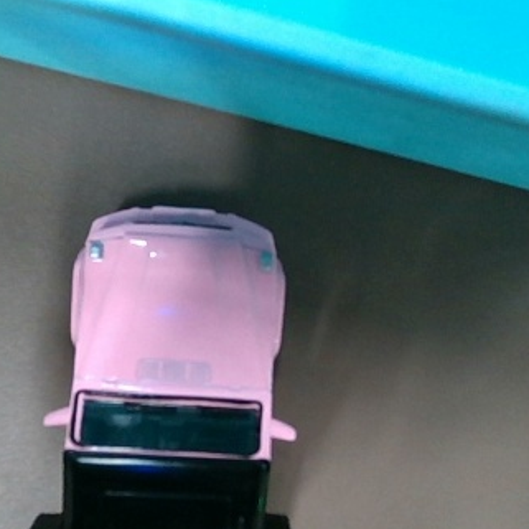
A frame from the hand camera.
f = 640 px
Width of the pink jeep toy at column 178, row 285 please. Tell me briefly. Roughly 4.9 centimetres.
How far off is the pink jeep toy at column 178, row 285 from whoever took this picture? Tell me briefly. About 14.5 centimetres.
